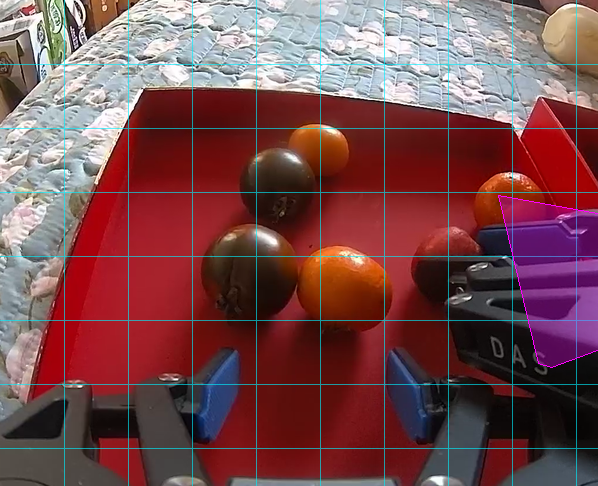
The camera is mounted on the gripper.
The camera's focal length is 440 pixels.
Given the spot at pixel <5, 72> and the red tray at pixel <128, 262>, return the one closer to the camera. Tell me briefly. the red tray at pixel <128, 262>
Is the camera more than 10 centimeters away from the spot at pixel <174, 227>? yes
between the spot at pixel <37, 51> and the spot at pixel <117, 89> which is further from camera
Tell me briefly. The spot at pixel <37, 51> is further.
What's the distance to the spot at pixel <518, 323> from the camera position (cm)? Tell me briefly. It's roughly 8.9 centimeters from the lens.
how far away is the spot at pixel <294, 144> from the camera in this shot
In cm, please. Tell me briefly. 23.3 centimeters from the camera.
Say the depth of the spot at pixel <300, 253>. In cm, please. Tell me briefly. Maybe 21.1 centimeters.
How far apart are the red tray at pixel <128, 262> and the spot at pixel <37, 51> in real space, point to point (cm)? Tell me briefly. Approximately 90.9 centimeters.
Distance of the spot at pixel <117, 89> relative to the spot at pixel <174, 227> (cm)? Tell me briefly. My estimate is 15.2 centimeters.
